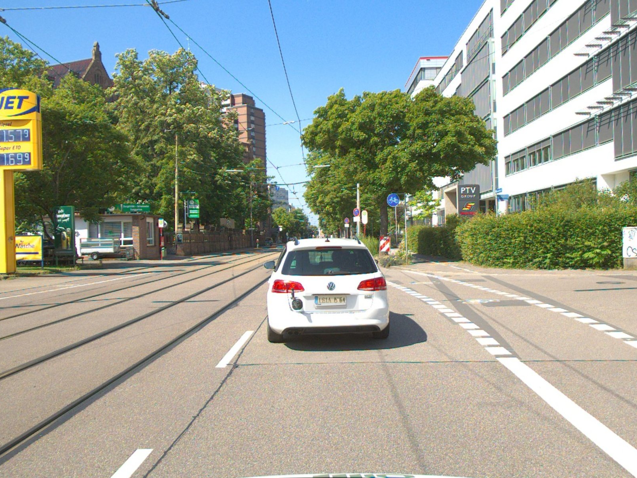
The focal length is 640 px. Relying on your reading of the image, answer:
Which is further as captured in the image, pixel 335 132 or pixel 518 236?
pixel 335 132

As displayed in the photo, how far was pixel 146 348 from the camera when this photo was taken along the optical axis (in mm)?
9170

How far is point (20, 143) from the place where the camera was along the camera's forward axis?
28.9m

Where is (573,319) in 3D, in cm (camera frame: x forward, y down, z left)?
(1080, 129, -431)

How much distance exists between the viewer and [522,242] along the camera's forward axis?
23.5 m

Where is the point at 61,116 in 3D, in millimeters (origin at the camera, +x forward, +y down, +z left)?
(36381, -6593, 14462)

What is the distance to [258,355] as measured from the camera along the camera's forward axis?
8450 millimetres

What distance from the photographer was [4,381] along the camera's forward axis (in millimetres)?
7458

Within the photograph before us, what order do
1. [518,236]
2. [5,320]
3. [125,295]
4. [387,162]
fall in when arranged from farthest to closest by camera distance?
[387,162] > [518,236] > [125,295] > [5,320]

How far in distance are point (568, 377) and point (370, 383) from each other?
83.8 inches

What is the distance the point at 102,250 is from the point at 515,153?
32104 mm

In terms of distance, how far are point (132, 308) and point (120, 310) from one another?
2.15 ft

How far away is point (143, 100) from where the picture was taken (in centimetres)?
7231

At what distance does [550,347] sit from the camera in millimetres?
8537

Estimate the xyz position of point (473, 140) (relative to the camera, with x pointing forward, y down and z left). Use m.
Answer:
(32.38, -4.74, -7.83)

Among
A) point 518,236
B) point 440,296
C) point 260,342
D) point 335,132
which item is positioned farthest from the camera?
point 335,132

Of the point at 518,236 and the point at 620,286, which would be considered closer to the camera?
the point at 620,286

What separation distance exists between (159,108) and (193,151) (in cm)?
560

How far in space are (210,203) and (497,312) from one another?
230ft

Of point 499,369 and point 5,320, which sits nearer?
point 499,369

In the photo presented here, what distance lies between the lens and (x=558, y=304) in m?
12.7

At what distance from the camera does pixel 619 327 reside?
978cm

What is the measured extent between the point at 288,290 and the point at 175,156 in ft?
182
